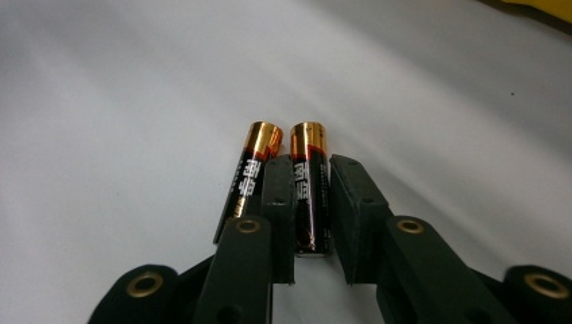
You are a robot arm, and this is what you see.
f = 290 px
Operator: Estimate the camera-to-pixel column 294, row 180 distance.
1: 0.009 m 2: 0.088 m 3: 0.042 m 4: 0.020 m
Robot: 2: 0.088 m
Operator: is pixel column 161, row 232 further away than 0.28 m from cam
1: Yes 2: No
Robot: 2: No
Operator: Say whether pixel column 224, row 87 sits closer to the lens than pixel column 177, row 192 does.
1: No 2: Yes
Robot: 1: No
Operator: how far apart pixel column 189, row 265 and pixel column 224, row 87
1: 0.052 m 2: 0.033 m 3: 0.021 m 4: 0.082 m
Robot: 4: 0.082 m
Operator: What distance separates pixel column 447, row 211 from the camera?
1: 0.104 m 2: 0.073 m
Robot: 1: 0.104 m
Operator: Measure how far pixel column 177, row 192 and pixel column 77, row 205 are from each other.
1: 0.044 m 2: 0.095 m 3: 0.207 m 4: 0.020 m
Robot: 1: 0.044 m
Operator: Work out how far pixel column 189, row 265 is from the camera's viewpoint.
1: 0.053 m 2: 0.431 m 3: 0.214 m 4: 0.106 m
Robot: 4: 0.106 m
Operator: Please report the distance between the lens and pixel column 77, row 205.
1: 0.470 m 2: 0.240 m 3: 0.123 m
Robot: 3: 0.123 m
